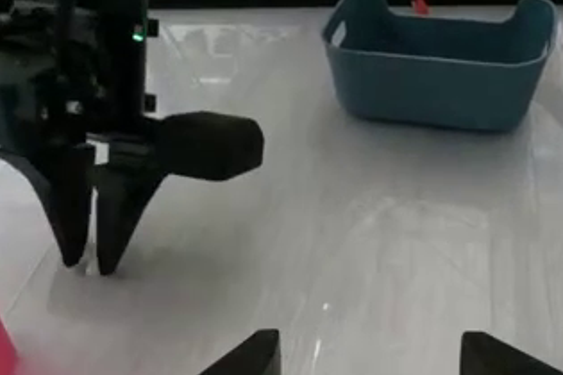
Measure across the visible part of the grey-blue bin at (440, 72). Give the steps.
Real size ~ 13.8 cm
Opposite edges: (328, 53), (544, 65)
Size in pixels = sqrt((544 - 328)**2 + (65 - 53)**2) = 216 px
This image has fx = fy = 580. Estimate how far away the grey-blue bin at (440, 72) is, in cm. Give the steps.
Distance = focal length * real size / size in pixels = 580 * 13.8 / 216 = 37.1 cm
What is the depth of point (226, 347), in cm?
30.4
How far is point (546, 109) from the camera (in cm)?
42.1
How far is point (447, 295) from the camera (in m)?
0.32
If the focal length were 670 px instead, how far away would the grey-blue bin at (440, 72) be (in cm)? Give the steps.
Distance = focal length * real size / size in pixels = 670 * 13.8 / 216 = 42.8 cm
